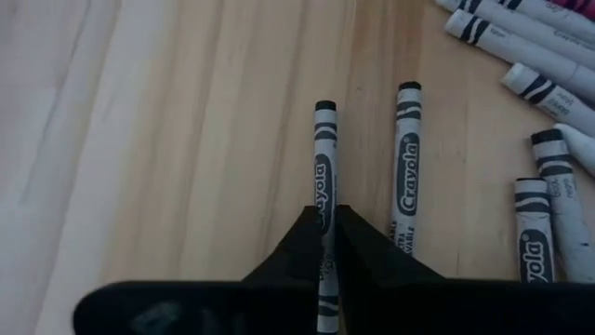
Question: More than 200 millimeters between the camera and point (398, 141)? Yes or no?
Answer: no

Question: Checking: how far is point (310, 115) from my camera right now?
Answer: 116 millimeters

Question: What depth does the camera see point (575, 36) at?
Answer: 99 millimeters

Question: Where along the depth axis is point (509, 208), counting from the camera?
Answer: 97 millimeters

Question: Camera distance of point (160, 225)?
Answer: 119 millimeters

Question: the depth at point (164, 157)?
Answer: 124 millimeters

